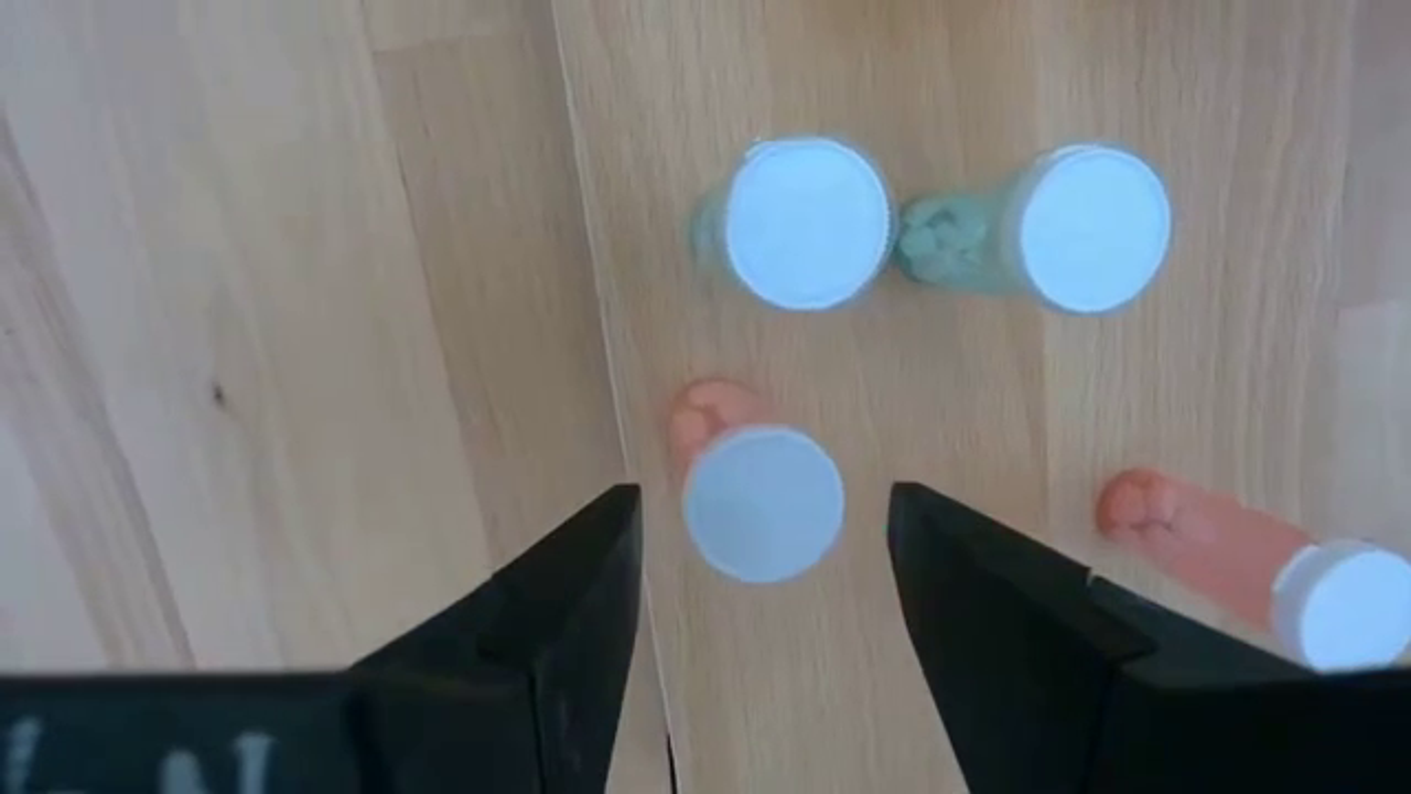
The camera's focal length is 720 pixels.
Prompt: I'd like the distance from the camera to the white cap at (761, 503). In cm, please. Roughly is fine. Just the number.
Response: 11

Prompt: Planning a pinch grasp: is the white cap at (761, 503) narrower than the 1 cm finger gap? True or false?
Response: False.

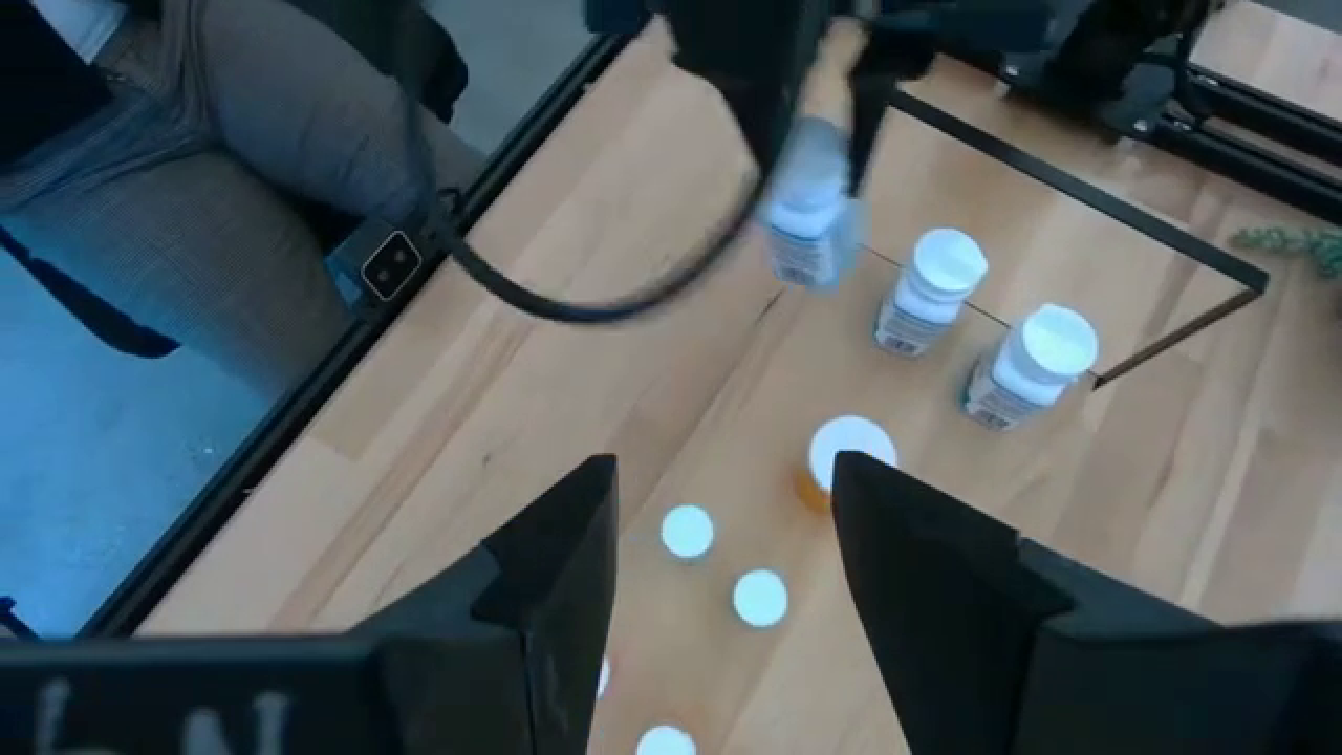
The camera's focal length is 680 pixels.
Prompt: I'd like the distance from the camera to the white bottle at (944, 273). In cm, please. Roughly is fine. Just the number.
Response: 36

Prompt: Planning a pinch grasp: is the white bottle at (944, 273) narrower than the 1.8 cm finger gap? True or false?
Response: False.

